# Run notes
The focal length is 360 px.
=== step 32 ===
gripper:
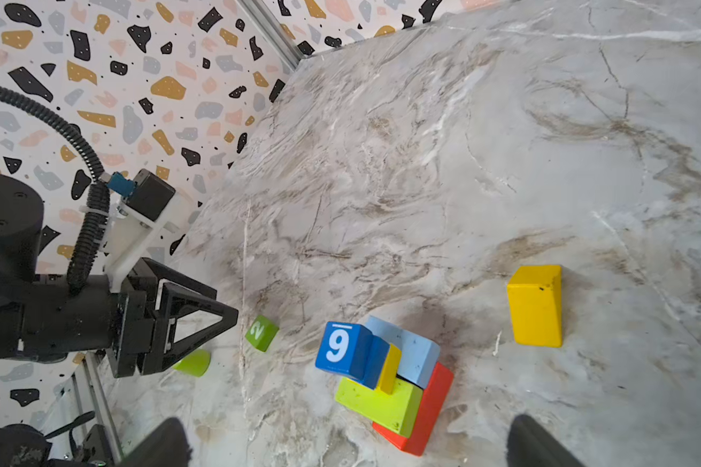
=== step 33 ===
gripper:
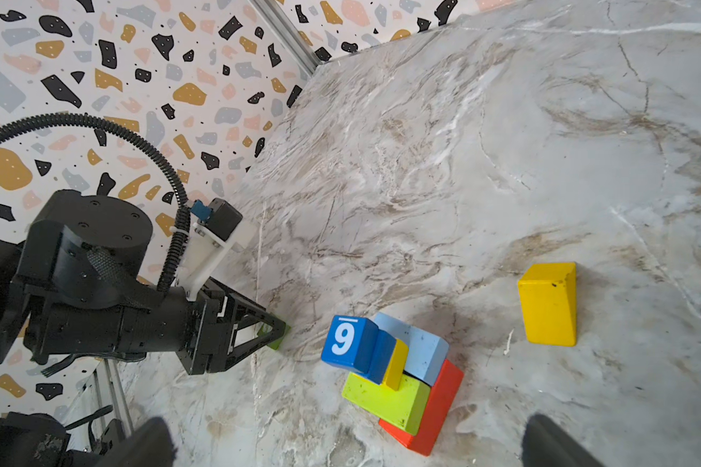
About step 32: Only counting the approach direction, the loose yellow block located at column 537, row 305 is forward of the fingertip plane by 5 in.
